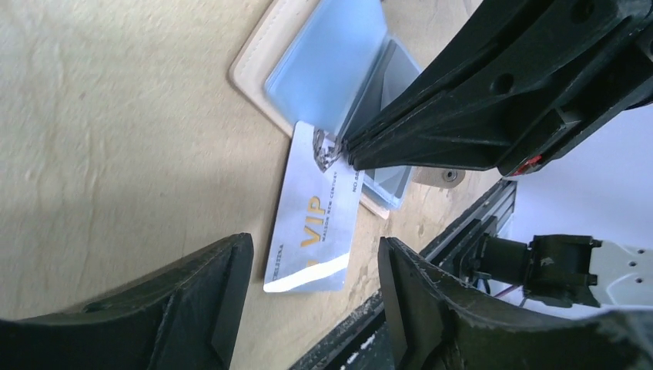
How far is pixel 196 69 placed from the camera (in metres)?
0.124

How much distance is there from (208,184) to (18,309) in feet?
0.221

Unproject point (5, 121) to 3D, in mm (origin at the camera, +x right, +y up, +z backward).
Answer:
(-85, 17, -86)

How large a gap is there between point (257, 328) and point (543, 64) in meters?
0.173

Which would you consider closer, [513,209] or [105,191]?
[105,191]

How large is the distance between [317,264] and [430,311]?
10.9 cm

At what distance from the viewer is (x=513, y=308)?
7.1cm

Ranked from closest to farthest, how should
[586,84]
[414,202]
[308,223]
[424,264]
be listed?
[424,264], [586,84], [308,223], [414,202]

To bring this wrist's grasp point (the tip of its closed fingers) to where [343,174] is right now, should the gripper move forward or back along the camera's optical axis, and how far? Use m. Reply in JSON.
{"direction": "forward", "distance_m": 0.040}

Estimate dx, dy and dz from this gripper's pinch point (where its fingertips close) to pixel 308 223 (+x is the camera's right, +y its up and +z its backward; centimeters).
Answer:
(-0.4, 0.5, -2.7)

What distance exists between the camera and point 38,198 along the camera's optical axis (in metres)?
0.093

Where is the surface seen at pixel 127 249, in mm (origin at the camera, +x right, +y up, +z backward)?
(-70, -22, -114)

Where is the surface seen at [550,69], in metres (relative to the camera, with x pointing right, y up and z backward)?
(0.080, 0.043, -0.120)

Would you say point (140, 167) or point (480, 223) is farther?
point (480, 223)

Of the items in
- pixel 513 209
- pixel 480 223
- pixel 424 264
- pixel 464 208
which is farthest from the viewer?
pixel 513 209

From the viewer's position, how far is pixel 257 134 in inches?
5.97

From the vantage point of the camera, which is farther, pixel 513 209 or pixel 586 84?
pixel 513 209

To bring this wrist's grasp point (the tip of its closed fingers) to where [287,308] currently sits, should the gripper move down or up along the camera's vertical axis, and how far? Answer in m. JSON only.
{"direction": "down", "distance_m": 0.044}

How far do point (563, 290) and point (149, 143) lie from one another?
47.4 centimetres

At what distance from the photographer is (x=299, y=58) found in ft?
0.495

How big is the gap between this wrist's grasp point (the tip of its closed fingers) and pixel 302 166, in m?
0.041

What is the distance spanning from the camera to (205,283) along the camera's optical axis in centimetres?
9.6

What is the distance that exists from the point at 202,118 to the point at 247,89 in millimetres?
24

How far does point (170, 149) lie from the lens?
0.121 metres

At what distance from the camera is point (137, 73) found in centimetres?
10.9

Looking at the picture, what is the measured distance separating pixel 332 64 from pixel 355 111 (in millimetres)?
32

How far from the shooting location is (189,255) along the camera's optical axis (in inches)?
5.24
